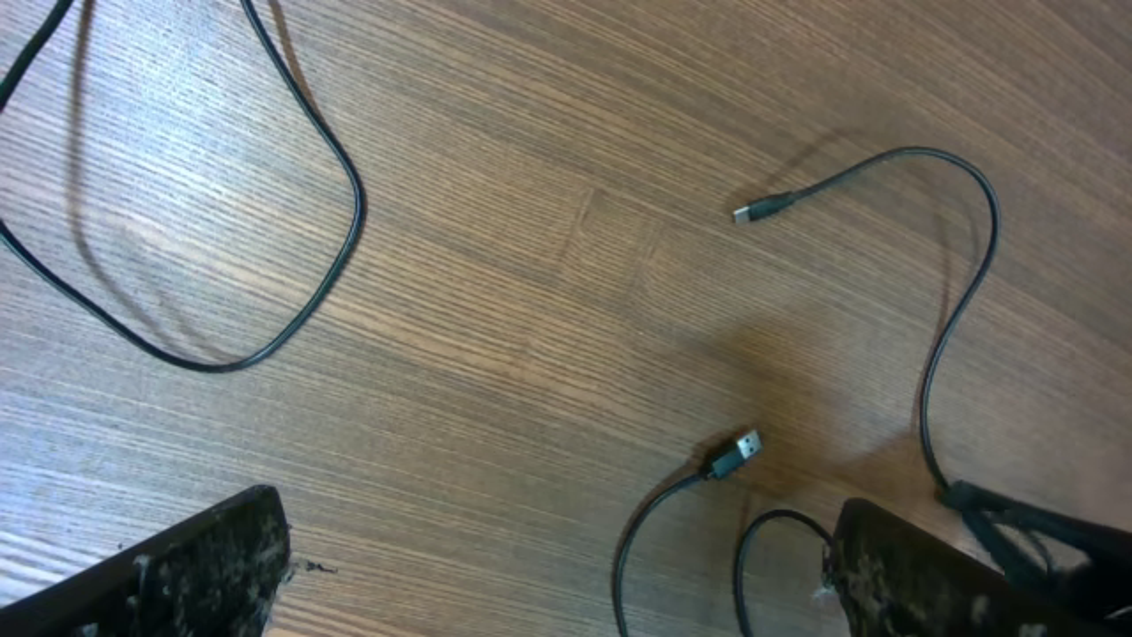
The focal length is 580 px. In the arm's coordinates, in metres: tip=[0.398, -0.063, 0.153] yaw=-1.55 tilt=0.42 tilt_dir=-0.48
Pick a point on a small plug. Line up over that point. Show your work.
Small plug: at (736, 452)
Going straight down, the gripper lands at: (486, 362)
Error right in the picture ≈ 0.120 m
Error up in the picture ≈ -0.047 m
Picture right, in the arm's axes = (cos(yaw), sin(yaw)) = (cos(-1.55), sin(-1.55)) = (0.021, -1.000)
Picture up, in the arm's axes = (-sin(yaw), cos(yaw)) = (1.000, 0.021)
Move = error right × picture right + error up × picture up = 0.120 × (0.021, -1.000) + (-0.047) × (1.000, 0.021) = (-0.044, -0.121) m
Goal = tip + move = (0.398, -0.063) + (-0.044, -0.121) = (0.354, -0.184) m
Length of the move = √((-0.044)² + (-0.121)²) = 0.129 m
Lined up to begin with (within 0.02 m)? 0.129 ≥ 0.02, so no
